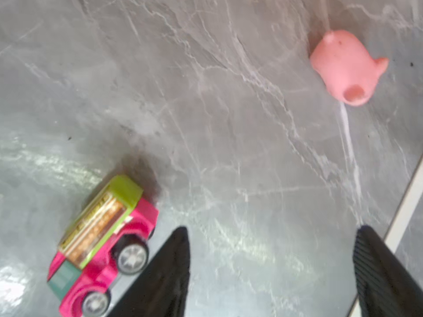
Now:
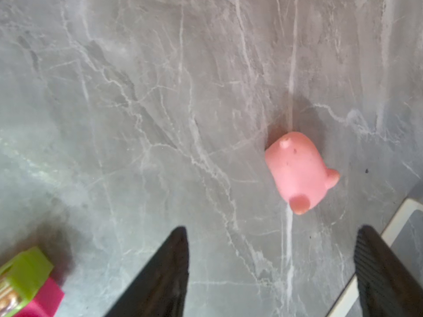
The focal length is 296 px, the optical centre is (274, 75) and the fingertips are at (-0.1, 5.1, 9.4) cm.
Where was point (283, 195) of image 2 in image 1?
[336, 93]
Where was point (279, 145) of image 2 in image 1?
[324, 42]
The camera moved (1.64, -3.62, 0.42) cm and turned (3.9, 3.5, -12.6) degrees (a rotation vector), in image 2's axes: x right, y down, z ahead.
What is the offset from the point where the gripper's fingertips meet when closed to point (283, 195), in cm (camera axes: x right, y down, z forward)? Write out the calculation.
Match in image 1: (336, 93)
Lens distortion: small, but non-square pixels can throw off triangulation
Depth ≈ 16.4 cm
Right of the camera ≈ 0.5 cm
Down from the camera ≈ 6.3 cm
Offset = (right, down, depth) − fingertips = (0.5, 6.3, 16.4) − (-0.1, 5.1, 9.4) = (0.6, 1.2, 7.0) cm
Would closing now pinch that exact spot? no
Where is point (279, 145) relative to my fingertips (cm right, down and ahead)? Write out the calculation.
Match in image 1: (324, 42)
Lens distortion: small, but non-square pixels can throw off triangulation
Depth ≈ 16.1 cm
Right of the camera ≈ 0.3 cm
Down from the camera ≈ 3.6 cm
Offset = (right, down, depth) − fingertips = (0.3, 3.6, 16.1) − (-0.1, 5.1, 9.4) = (0.4, -1.5, 6.7) cm
Would closing now pinch that exact spot? no
